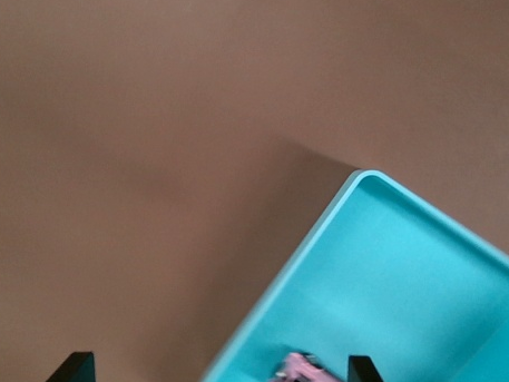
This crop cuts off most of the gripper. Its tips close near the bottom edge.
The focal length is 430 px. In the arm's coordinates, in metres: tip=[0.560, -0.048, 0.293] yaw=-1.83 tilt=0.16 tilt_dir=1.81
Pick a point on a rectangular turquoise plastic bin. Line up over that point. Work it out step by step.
Rectangular turquoise plastic bin: pixel (471, 340)
Spot straight below the gripper: (278, 212)
Offset right in the picture: about 0.202 m
Offset up in the picture: about -0.131 m
Picture right, in the arm's axes = (cos(yaw), sin(yaw)) = (cos(-1.83), sin(-1.83)) = (-0.256, -0.967)
Picture up, in the arm's axes = (-sin(yaw), cos(yaw)) = (0.967, -0.256)
Move = offset right * picture right + offset up * picture up = 0.202 * (-0.256, -0.967) + (-0.131) * (0.967, -0.256) = (-0.178, -0.162) m
Target = tip + move = (0.560, -0.048) + (-0.178, -0.162) = (0.382, -0.210) m
Distance to move = sqrt((-0.178)^2 + (-0.162)^2) = 0.241 m
Lined up to begin with (within 0.02 m)? 0.241 >= 0.02, so no
